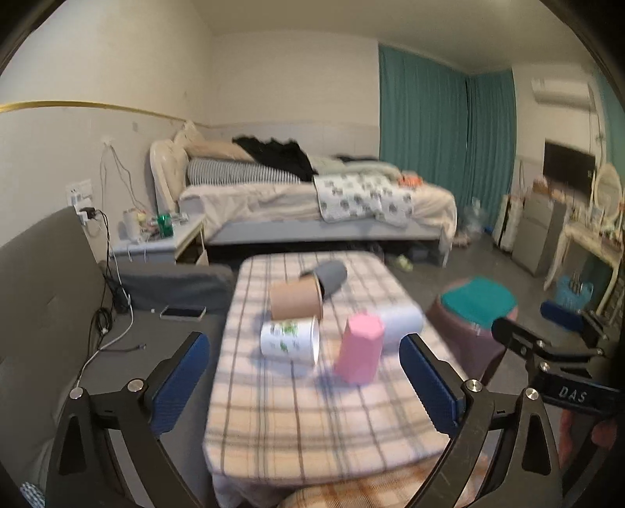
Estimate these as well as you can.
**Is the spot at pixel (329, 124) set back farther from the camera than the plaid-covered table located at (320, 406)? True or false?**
True.

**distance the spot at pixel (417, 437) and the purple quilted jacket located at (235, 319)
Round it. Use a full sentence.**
I can't spot any purple quilted jacket.

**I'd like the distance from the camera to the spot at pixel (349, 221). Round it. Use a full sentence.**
The camera is separated from the spot at pixel (349, 221) by 150 centimeters.

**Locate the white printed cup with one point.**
(290, 340)

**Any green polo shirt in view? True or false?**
False.

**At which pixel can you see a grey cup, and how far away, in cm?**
(331, 275), 50 centimeters

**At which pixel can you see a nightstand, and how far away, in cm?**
(156, 242), 91 centimeters

